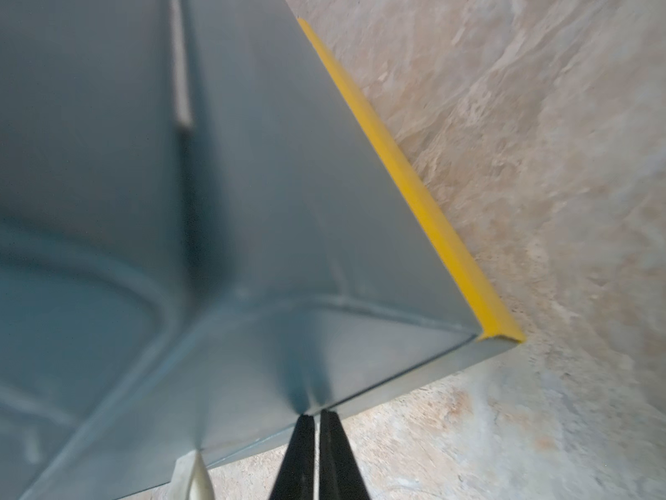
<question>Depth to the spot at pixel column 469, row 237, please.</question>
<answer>About 15.8 cm.</answer>
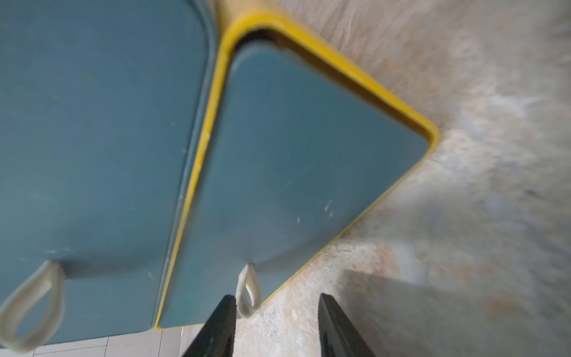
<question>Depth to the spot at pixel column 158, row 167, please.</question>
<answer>About 5.1 cm.</answer>
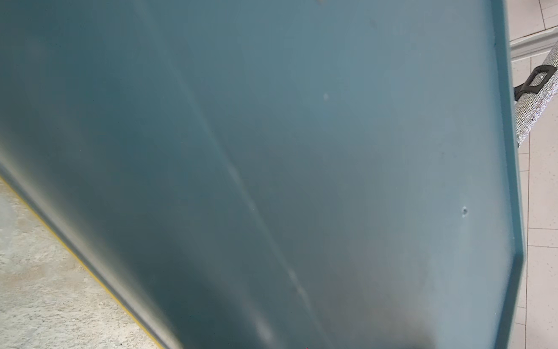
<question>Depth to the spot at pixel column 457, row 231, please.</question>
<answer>About 10.2 cm.</answer>
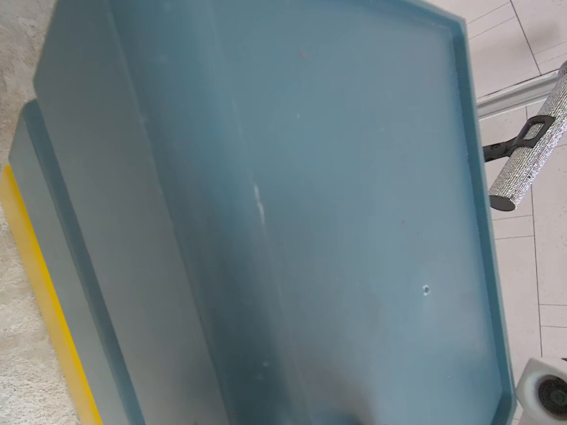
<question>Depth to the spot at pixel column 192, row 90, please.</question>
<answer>About 6.1 cm.</answer>
